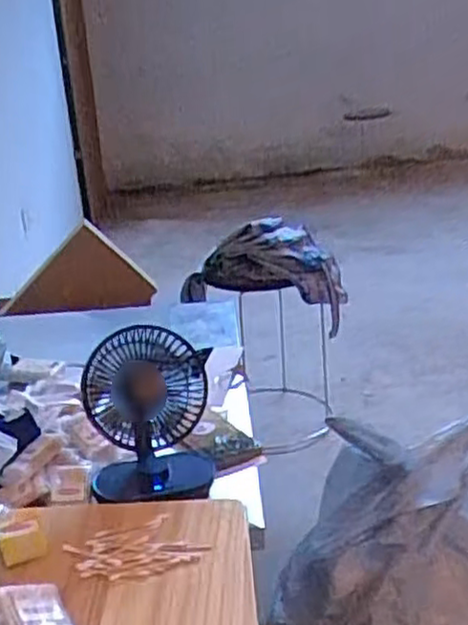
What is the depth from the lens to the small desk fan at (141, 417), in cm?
92.2
